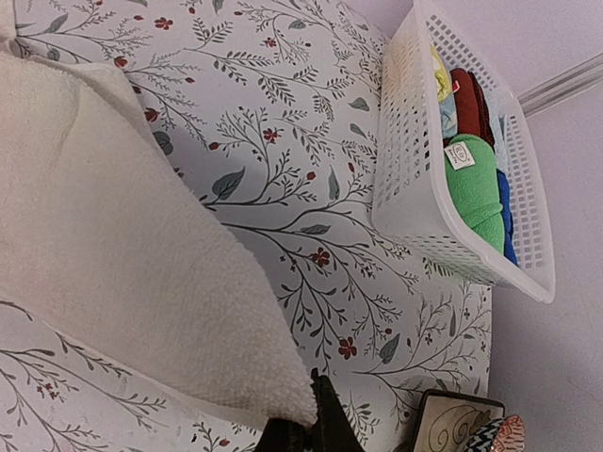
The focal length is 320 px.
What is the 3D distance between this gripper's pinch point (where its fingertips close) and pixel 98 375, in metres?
0.131

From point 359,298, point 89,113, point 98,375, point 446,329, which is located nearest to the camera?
point 98,375

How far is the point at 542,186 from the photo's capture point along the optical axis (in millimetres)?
343

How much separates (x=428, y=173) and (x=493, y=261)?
79 millimetres

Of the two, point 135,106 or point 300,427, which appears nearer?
point 300,427

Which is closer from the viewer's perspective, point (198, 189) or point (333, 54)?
point (198, 189)

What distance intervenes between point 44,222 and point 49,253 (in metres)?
0.018

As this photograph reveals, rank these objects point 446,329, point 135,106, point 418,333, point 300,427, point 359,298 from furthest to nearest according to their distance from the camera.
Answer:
point 446,329
point 418,333
point 359,298
point 135,106
point 300,427

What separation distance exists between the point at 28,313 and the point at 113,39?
8.14 inches

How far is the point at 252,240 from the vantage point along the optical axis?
220mm

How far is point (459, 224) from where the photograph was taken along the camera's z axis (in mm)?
182

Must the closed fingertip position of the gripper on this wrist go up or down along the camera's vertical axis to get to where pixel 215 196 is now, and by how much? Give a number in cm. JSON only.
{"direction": "up", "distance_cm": 7.1}

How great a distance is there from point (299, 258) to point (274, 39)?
8.69 inches

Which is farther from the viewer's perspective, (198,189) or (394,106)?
(394,106)

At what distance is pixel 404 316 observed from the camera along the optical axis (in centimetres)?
28.3

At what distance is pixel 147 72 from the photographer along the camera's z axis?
0.206 m

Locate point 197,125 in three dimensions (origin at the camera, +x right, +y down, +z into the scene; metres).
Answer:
(-0.077, -0.072, 0.219)

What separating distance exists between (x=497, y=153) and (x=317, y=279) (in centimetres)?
29.1

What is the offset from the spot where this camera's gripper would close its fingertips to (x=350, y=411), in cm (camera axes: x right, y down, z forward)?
(3.6, 9.7, 13.1)

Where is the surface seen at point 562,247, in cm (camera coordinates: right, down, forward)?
(37.5, 3.3, 35.8)

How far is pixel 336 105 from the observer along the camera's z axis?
308 millimetres

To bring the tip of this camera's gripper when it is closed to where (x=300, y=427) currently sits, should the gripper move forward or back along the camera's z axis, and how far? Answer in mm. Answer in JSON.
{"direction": "back", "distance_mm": 26}

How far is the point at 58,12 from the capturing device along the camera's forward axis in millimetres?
170

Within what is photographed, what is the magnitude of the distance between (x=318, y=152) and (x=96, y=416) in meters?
0.260

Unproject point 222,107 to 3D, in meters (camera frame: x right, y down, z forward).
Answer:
(-0.063, -0.091, 0.235)

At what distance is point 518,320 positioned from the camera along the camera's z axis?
38.1 centimetres

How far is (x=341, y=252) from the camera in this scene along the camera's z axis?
0.261 metres
